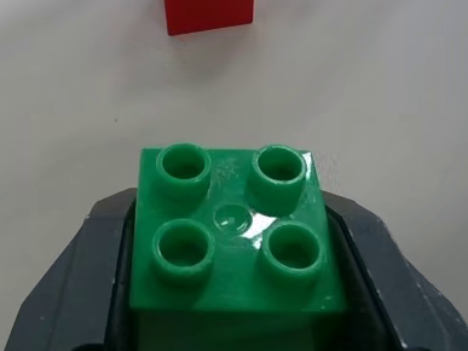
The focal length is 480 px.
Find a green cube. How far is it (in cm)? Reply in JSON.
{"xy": [237, 292], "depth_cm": 6.7}
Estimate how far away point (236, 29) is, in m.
0.169
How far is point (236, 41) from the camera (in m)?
0.165
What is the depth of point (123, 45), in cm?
17.0
